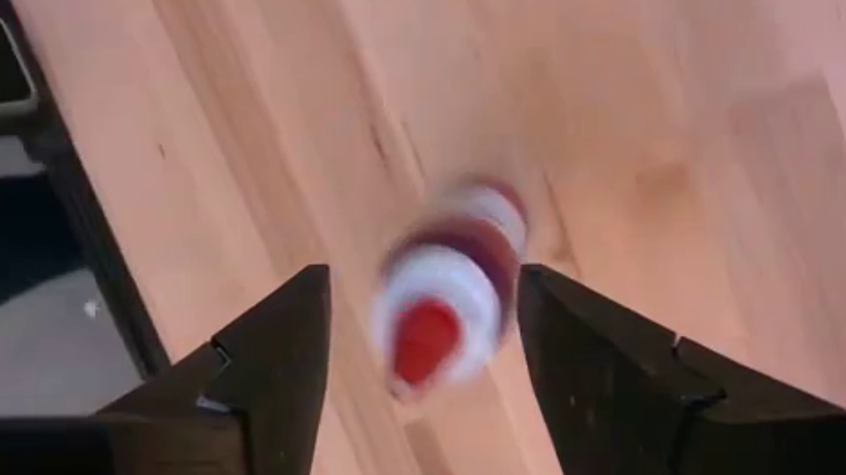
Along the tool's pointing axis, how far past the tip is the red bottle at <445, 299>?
1.3 centimetres
